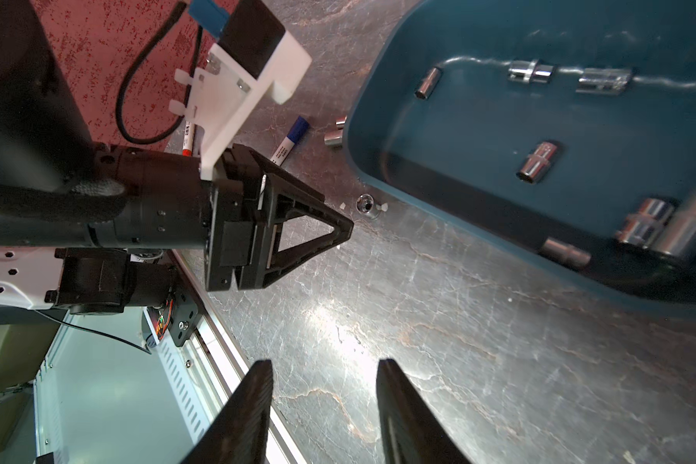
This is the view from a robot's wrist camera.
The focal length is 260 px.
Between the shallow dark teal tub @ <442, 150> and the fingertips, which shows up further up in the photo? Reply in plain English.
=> In the photo, the shallow dark teal tub @ <442, 150> appears further up.
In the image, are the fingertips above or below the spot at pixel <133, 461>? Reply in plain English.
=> In the image, the fingertips are above the spot at pixel <133, 461>.
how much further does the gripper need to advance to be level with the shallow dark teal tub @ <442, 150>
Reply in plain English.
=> The axial distance from the jaws to the shallow dark teal tub is 7.6 in.
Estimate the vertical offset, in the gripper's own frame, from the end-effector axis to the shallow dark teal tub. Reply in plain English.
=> In the wrist camera image, the vertical offset of the shallow dark teal tub from the gripper's pointing line is 1.5 in up.
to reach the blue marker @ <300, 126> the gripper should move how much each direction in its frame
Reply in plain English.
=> Getting the fingertips onto the blue marker @ <300, 126> requires moving 1.2 in to the left, 1.8 in up and 12.1 in forward.
